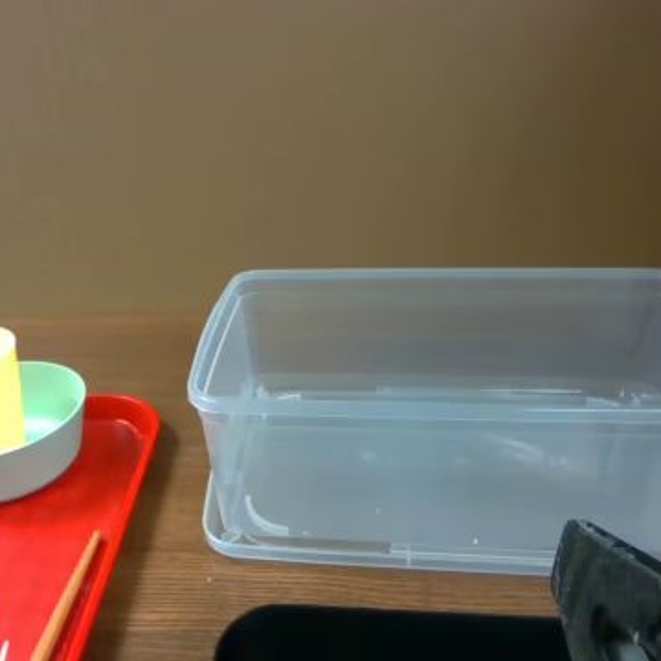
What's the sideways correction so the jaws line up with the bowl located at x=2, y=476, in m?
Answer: left by 0.16 metres
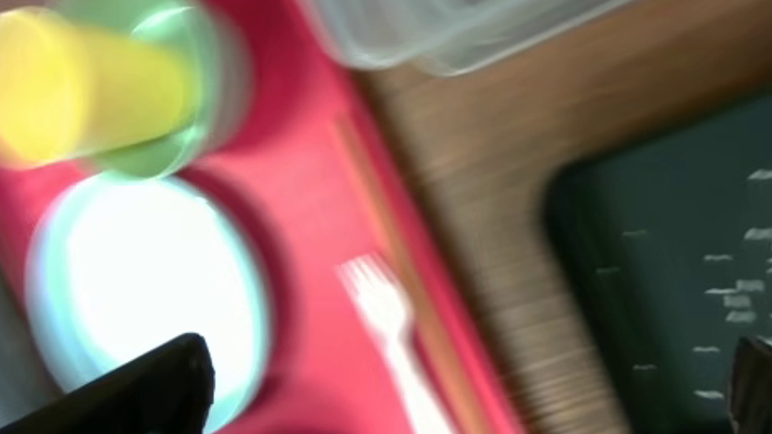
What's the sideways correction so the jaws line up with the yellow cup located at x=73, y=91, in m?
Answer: left by 0.19 metres
